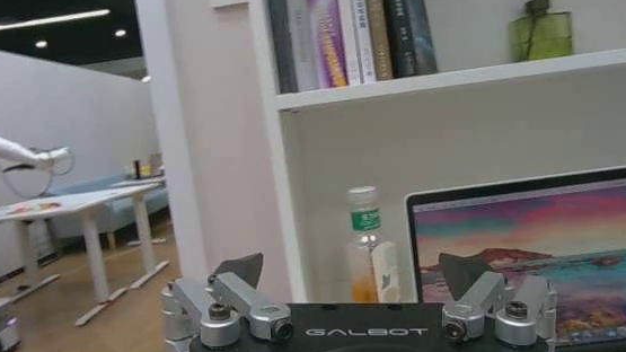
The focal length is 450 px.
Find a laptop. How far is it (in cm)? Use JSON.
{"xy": [605, 232], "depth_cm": 46.2}
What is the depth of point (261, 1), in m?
0.56
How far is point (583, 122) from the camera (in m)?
0.80
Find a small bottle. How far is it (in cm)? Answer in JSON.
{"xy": [539, 33], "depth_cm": 75.2}
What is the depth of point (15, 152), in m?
2.43
